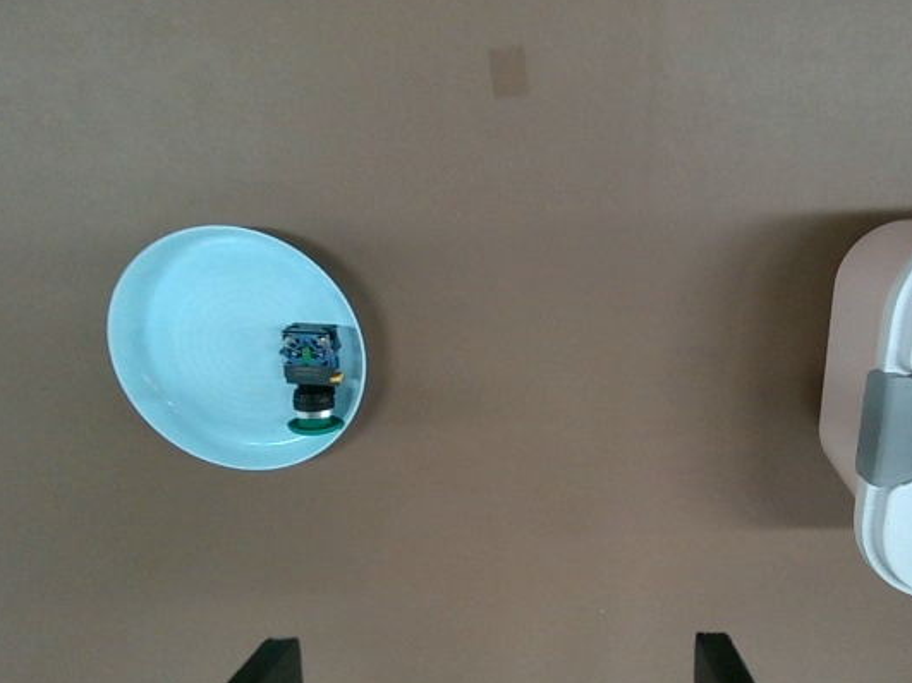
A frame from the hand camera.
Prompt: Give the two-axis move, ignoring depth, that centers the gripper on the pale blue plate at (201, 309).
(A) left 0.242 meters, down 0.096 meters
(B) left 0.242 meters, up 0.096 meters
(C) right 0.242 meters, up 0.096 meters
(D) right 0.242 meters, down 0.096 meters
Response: (B) left 0.242 meters, up 0.096 meters

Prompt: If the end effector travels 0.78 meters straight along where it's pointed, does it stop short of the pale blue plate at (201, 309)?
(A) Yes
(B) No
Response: (B) No

